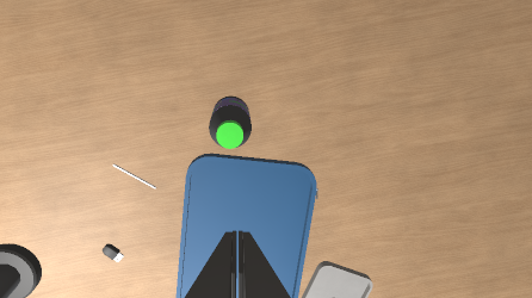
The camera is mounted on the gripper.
Question: What left/right and up/down correction puts point x=159, y=86 dead ahead of the jaws?
1: right 4in, up 0in
2: left 4in, up 0in
Answer: 2

Question: From the wrist cam's point of view, where is point x=354, y=48 relative to the gripper's aim, horizontally and vertically?
1: right 6in, up 2in
2: left 6in, down 2in
3: right 6in, down 2in
4: left 6in, up 2in
Answer: 1

Question: The tray at x=251, y=206: nearer than 7.7in to the end effector's fingertips?
1: No
2: Yes
Answer: 1

Question: From the tips of the fingers, how far is it to the bottle?
1: 11in
2: 5in
3: 50in
4: 24in
Answer: 1

Question: Which side would I find point x=215, y=167 on relative to my fingers, left or right?
1: right
2: left
Answer: 2

Question: Tell me the along-axis distance from the gripper's tips to point x=354, y=48.
1: 5in
2: 9in
3: 31in
4: 16in
Answer: 4

